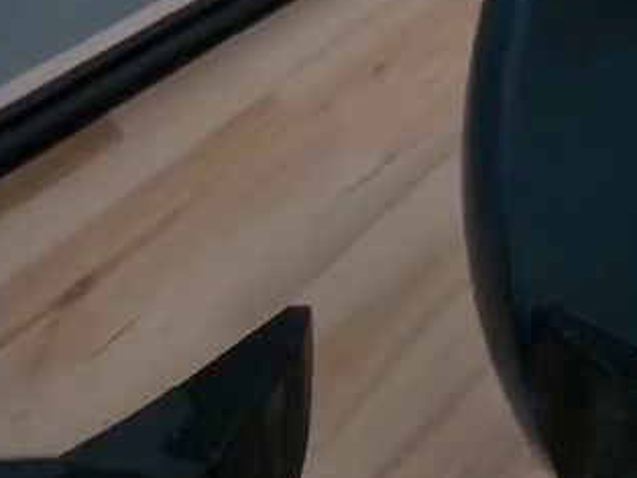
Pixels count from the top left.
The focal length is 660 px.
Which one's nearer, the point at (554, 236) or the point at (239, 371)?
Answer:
point at (239, 371)
